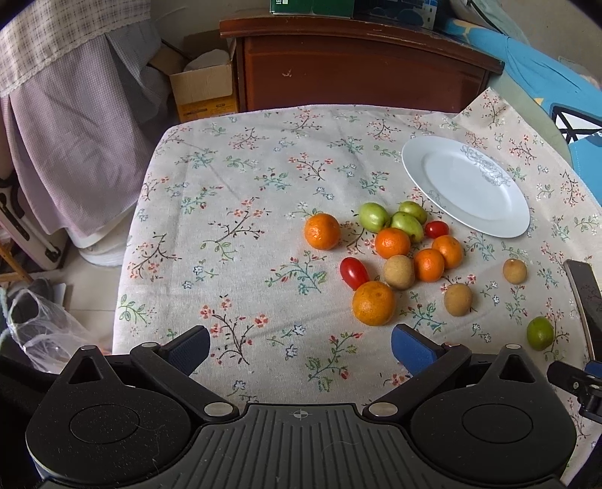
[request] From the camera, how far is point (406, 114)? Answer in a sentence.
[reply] I'd say 435 mm.
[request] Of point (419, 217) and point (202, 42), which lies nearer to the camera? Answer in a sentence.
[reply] The closer one is point (419, 217).
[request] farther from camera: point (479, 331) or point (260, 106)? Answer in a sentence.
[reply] Point (260, 106) is more distant.
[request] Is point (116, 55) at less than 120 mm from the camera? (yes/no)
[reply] No.
